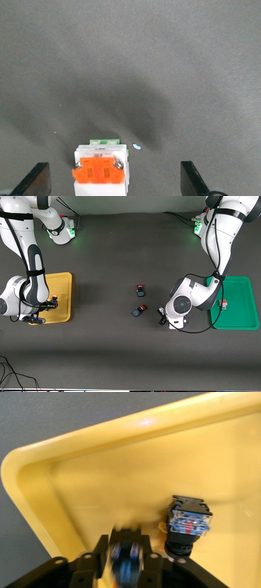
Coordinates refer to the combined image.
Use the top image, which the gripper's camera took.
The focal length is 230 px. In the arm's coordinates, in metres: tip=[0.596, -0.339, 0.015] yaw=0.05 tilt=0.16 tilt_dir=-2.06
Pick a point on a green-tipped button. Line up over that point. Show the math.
Green-tipped button: pixel (101, 174)
Spot straight below the gripper: (116, 177)
Offset right in the picture: about -0.009 m
Offset up in the picture: about 0.008 m
Picture right, in the arm's axes = (cos(yaw), sin(yaw)) = (cos(0.05), sin(0.05)) = (0.999, 0.050)
Picture up, in the arm's axes = (-sin(yaw), cos(yaw)) = (-0.050, 0.999)
Move = offset right * picture right + offset up * picture up = -0.009 * (0.999, 0.050) + 0.008 * (-0.050, 0.999) = (-0.009, 0.008) m
New position = tip + move = (0.596, -0.339) + (-0.009, 0.008) = (0.587, -0.331) m
Distance to move = sqrt((-0.009)^2 + 0.008^2) = 0.012 m
Lined up to begin with (within 0.02 m)? 0.012 < 0.02, so yes
